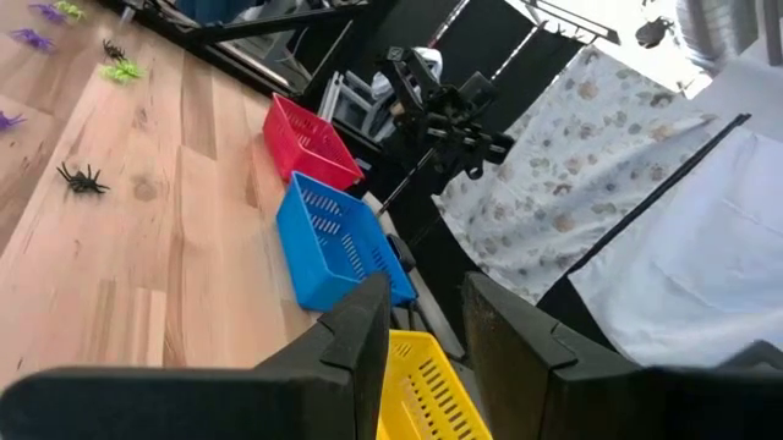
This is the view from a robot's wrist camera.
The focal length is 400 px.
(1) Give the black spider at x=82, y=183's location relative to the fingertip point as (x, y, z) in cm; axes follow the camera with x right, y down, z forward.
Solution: [-24.8, -5.0, 19.0]
